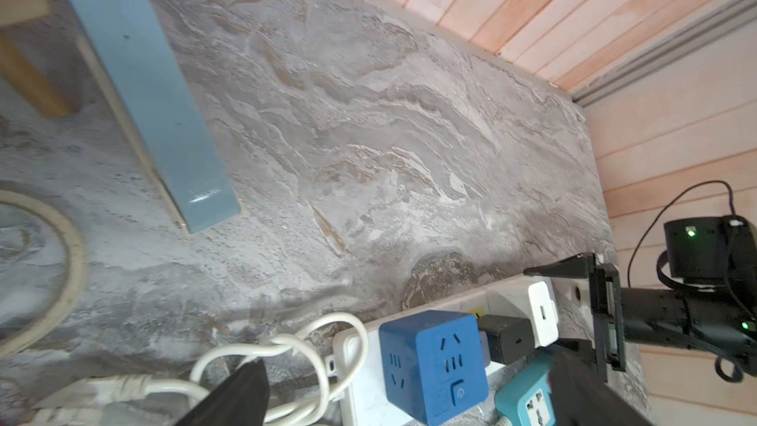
Is the blue plug located at (523,400) right of the gripper or left of it?
Right.
Along the approach axis, how far is the blue plug located at (523,400) ahead of the jaws in cm?
13.8 centimeters.
Homework: in the wrist camera image, how far above or below the gripper axis is the blue plug located at (523,400) in cm?
24.6 centimeters down.
